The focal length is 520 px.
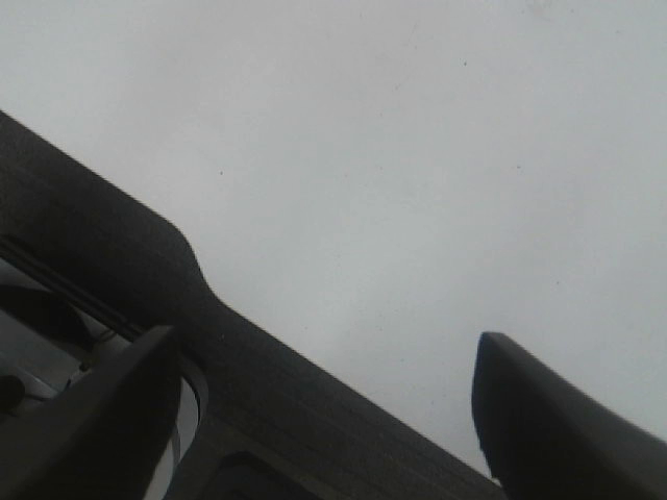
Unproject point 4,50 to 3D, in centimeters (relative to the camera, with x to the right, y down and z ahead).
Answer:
(-19.7, -10.8, 31.4)

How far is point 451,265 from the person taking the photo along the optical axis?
0.334m

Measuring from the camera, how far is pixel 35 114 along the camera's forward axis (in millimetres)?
312

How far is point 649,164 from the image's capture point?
35.8cm

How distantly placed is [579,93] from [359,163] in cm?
16.1

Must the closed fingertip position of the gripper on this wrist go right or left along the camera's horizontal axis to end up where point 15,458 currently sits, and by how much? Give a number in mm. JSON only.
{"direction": "left", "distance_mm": 40}

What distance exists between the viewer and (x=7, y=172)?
1130 millimetres

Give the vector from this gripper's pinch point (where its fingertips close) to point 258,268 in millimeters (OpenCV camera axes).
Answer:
(-46, -8, 200)

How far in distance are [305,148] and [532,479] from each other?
0.261 m

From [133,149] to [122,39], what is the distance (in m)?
0.068

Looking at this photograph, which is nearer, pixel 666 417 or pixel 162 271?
pixel 666 417

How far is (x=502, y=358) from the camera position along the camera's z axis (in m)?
0.106

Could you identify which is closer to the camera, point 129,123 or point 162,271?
point 129,123

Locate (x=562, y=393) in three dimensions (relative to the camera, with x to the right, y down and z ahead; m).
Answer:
(0.040, 0.029, 0.093)

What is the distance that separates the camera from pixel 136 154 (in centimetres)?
31.9

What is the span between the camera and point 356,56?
34.1 centimetres

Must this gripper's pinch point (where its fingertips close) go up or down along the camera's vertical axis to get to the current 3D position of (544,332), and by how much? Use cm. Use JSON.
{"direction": "down", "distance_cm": 3.4}

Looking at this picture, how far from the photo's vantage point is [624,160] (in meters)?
0.356

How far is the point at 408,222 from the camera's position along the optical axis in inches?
13.14

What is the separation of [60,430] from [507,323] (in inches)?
11.88

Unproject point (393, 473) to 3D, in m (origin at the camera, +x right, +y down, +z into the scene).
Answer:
(0.129, 0.529, 1.142)

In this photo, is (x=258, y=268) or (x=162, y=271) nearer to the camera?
(x=258, y=268)

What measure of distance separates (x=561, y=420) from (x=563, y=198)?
292mm

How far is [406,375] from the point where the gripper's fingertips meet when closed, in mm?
215

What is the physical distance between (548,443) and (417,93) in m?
0.284
